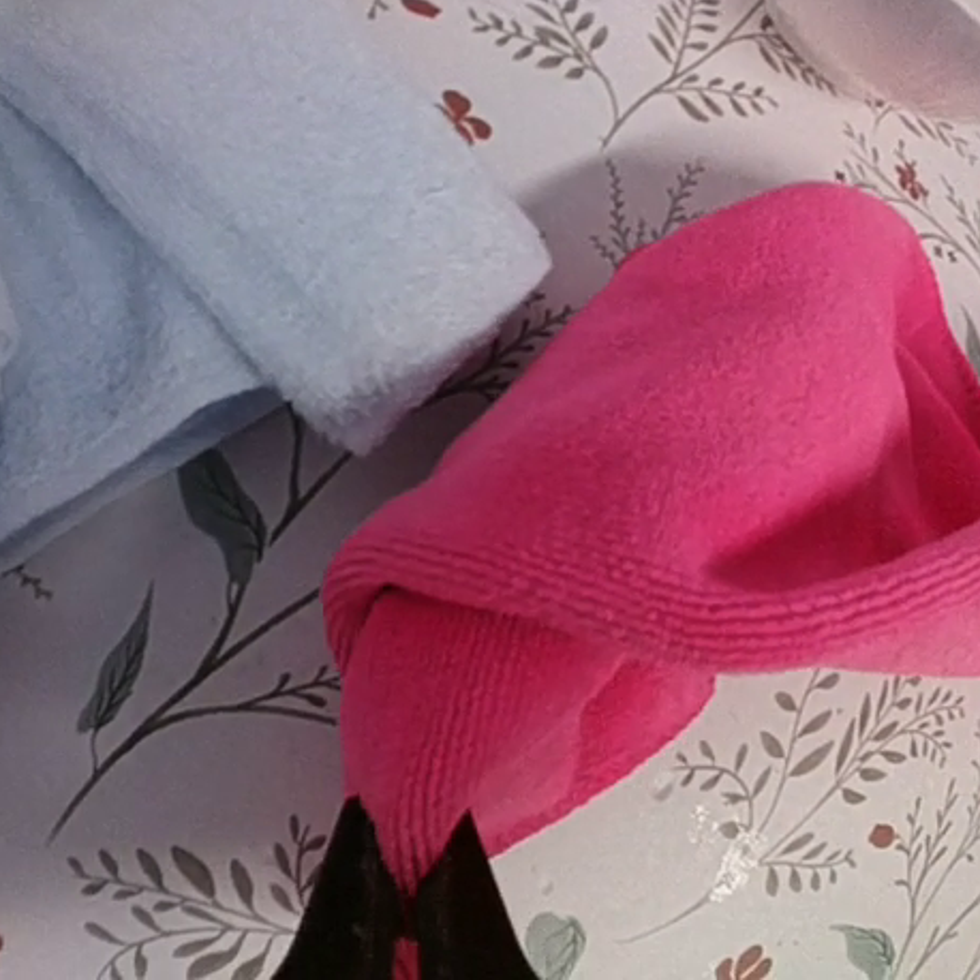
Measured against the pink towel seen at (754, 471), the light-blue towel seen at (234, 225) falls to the left in the image.
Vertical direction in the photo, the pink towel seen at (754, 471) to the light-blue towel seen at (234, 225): up.
